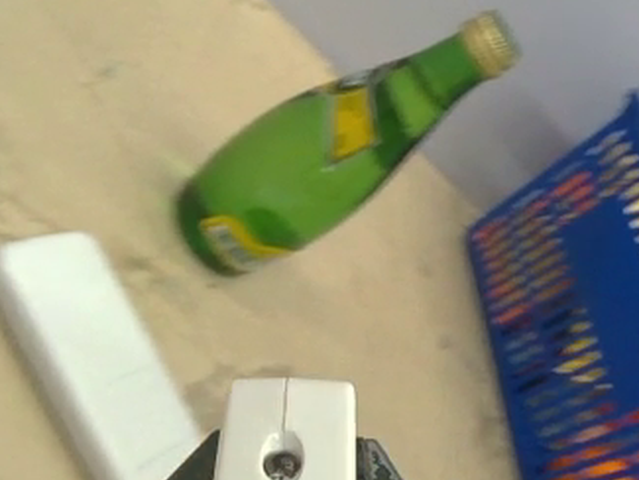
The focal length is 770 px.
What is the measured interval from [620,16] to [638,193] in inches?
6.59

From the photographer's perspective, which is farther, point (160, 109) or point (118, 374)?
point (160, 109)

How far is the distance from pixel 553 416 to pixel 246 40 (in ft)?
1.250

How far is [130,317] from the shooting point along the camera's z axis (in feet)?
1.056

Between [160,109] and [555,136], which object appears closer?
[160,109]

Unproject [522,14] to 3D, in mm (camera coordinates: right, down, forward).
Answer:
(178, -196, 694)

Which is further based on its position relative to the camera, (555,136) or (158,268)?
(555,136)

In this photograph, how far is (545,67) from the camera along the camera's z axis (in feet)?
2.418

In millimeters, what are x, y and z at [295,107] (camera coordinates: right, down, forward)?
(-11, -63, 377)

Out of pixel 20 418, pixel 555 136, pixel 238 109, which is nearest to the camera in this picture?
pixel 20 418

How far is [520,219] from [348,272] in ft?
0.851

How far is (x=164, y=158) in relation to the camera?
432 mm

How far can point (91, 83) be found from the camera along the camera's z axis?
412 mm

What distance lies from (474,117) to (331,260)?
31.6 cm

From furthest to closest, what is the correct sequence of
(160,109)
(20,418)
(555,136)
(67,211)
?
(555,136)
(160,109)
(67,211)
(20,418)

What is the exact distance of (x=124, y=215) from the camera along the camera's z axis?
14.98 inches

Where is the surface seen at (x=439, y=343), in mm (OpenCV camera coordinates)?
(97, 83, 612)

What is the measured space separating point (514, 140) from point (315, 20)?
0.250 meters

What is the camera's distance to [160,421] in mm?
303

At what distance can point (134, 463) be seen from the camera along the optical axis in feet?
0.926

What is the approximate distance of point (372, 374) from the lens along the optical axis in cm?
49.8

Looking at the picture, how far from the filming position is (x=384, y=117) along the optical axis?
359mm

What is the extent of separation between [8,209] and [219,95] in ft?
0.728
